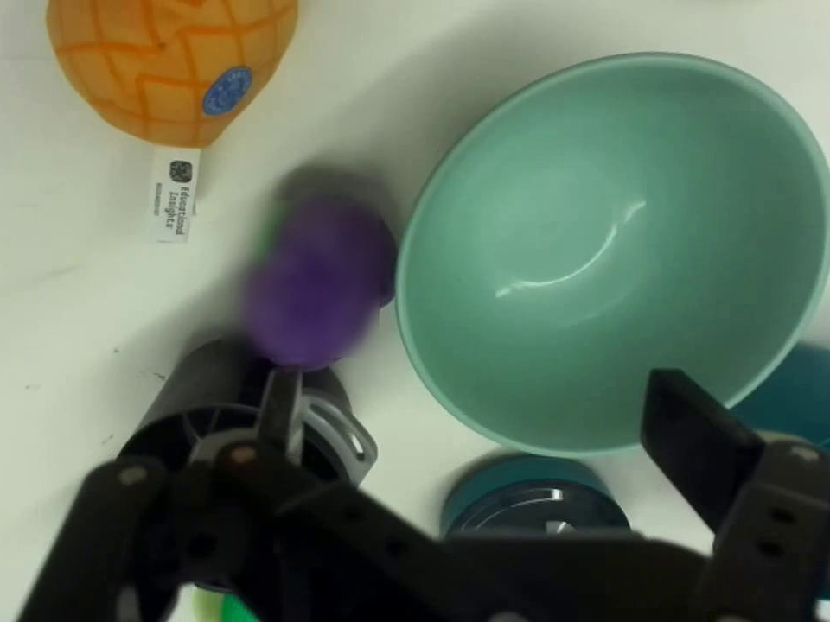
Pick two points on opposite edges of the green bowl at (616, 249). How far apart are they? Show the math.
True span ≈ 16.5 cm
Edge pixels: (402, 336), (825, 166)
Apparent span = sqrt((825 - 402)^2 + (336 - 166)^2) = 456 px
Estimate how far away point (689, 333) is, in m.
0.296
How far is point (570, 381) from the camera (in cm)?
31.3
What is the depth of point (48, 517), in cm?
41.4
